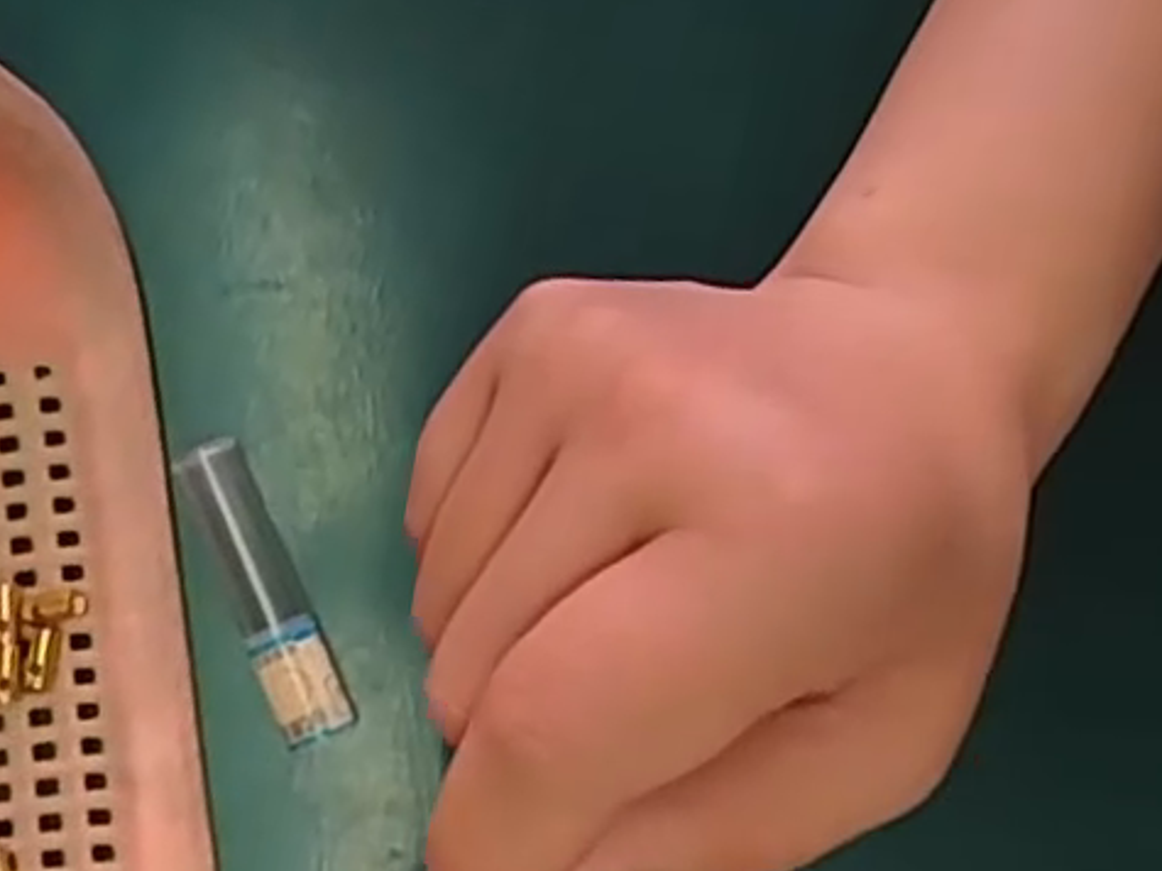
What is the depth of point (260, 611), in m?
0.253
